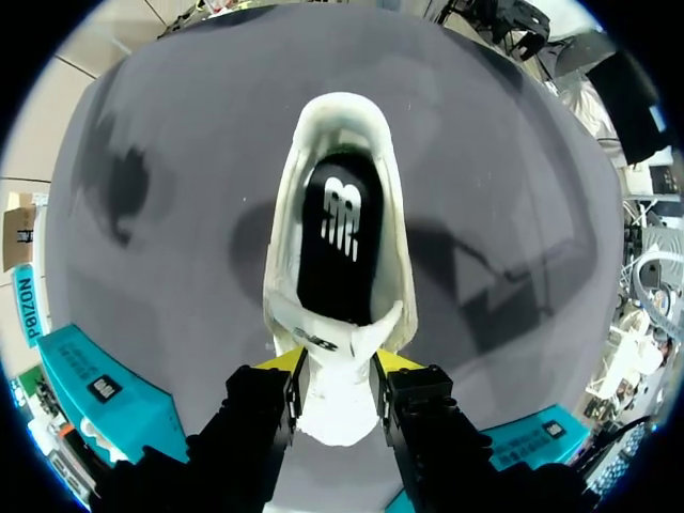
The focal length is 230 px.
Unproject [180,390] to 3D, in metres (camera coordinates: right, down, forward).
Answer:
(-0.227, 0.183, 0.220)

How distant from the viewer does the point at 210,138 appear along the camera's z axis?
19.4 cm

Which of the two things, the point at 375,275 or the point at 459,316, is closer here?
the point at 375,275

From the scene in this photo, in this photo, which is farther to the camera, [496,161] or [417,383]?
[496,161]

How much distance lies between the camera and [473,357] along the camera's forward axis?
223 millimetres

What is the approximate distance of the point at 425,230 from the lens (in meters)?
0.21

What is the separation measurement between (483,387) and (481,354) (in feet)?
0.20

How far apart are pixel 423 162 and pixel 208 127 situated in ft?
0.79

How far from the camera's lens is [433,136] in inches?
7.88

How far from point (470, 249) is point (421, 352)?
0.12 m

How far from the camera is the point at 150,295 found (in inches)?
8.19

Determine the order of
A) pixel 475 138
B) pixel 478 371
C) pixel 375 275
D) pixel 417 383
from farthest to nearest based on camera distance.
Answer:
1. pixel 478 371
2. pixel 475 138
3. pixel 375 275
4. pixel 417 383

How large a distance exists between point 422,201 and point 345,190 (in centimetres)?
8.9

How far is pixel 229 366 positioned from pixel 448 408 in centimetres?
23.7

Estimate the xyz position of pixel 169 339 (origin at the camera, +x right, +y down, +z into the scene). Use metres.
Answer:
(-0.216, 0.098, 0.213)

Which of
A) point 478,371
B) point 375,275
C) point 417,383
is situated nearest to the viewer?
point 417,383

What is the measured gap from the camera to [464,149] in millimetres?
202

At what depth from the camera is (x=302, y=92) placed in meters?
0.19

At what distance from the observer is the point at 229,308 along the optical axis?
0.694 ft

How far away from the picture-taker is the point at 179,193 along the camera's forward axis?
0.20 meters

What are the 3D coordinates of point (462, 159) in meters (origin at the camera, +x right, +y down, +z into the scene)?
(0.133, -0.111, 0.203)

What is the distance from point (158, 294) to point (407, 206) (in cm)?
30.1

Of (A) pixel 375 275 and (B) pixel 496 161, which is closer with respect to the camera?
(A) pixel 375 275
